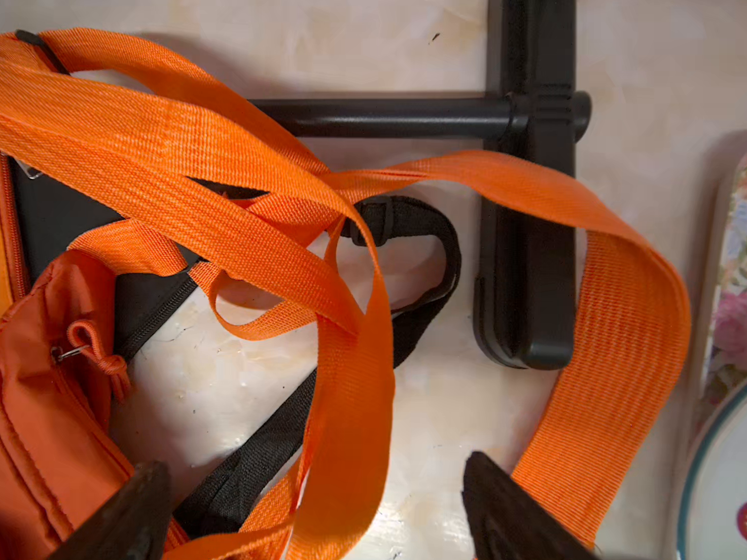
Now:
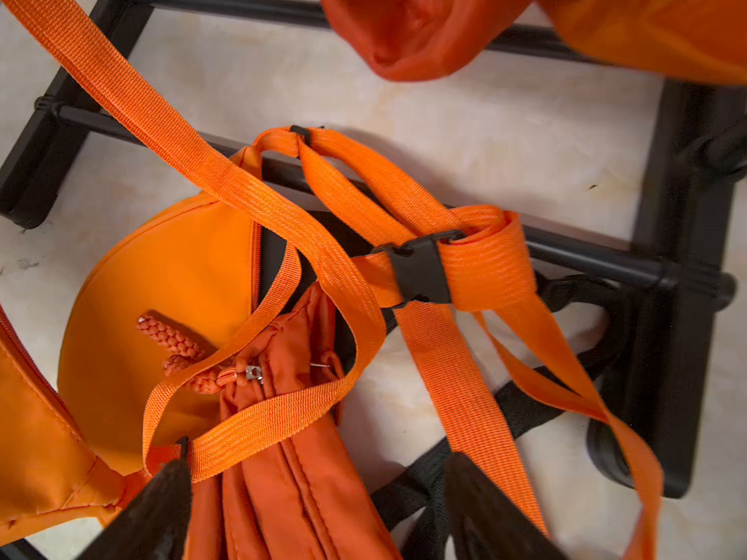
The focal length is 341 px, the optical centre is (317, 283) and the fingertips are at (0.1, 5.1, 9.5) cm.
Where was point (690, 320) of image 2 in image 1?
[548, 161]
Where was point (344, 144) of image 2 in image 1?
[113, 47]
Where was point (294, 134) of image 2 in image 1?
[23, 43]
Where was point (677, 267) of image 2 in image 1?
[526, 99]
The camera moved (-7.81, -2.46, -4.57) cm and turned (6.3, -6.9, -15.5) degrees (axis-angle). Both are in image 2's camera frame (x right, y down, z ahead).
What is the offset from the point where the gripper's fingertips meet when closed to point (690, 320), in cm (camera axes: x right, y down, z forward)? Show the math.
Match in image 1: (548, 161)
Lens distortion: small
Without the rotation = (548, 161) rotated by (-6.3, 6.9, 15.5) degrees = (629, 267)
Parallax in x = 629 - 690 = -61 px
Pixels from centre = 629 - 317 = 312 px
Depth = (focal length * move right - pixels from centre * move ahead) / parallax = (341 * (-7.81) - 312 * (-4.57)) / (-61) = (-2663.21 - (-1425.84)) / (-61) = -1237.37 / (-61) = 20.3 cm
Right of the camera = (x - centre x) * depth / focal length = (690 - 317) * 20.3 / 341 = 22.2 cm
Down from the camera = (y - centre y) * depth / focal length = (320 - 283) * 20.3 / 341 = 2.2 cm
From the fingertips = (right, down, depth) - fingertips = (22.2, 2.2, 20.3) - (0.1, 5.1, 9.5) = (22.1, -2.9, 10.8) cm
Is that point where the fingertips would close? no
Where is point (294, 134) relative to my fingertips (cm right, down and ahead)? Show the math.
Match in image 1: (23, 43)
Lens distortion: small
Without the rotation = (23, 43) rotated by (-6.3, 6.9, 15.5) degrees = (162, 57)
Parallax in x = 162 - 294 = -132 px
Pixels from centre = 162 - 317 = -155 px
Depth = (focal length * move right - pixels from centre * move ahead) / parallax = (341 * (-7.81) - (-155) * (-4.57)) / (-132) = (-2663.21 - 708.35) / (-132) = -3371.56 / (-132) = 25.5 cm
Right of the camera ≈ -1.7 cm
Down from the camera ≈ -10.4 cm
From the fingertips = (right, down, depth) - fingertips = (-1.7, -10.4, 25.5) - (0.1, 5.1, 9.5) = (-1.8, -15.5, 16.0) cm
Is that point where the fingertips would close? no
